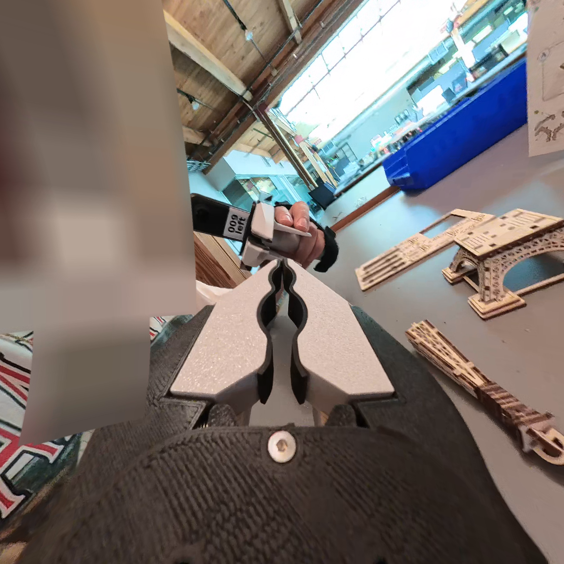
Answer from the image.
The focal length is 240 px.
1. Tell me: the point at column 502, row 0 or the point at column 304, row 226, which is nearer the camera? Answer in a sentence.
For the point at column 502, row 0 versus the point at column 304, row 226, closer to the camera is the point at column 304, row 226.
2. Tell me: the point at column 208, row 400 or the point at column 252, row 21, which is nearer the camera? Answer in a sentence.
For the point at column 208, row 400 versus the point at column 252, row 21, closer to the camera is the point at column 208, row 400.
3. Tell me: the point at column 212, row 507 or the point at column 410, row 174, which is nearer the camera? Answer in a sentence.
For the point at column 212, row 507 versus the point at column 410, row 174, closer to the camera is the point at column 212, row 507.
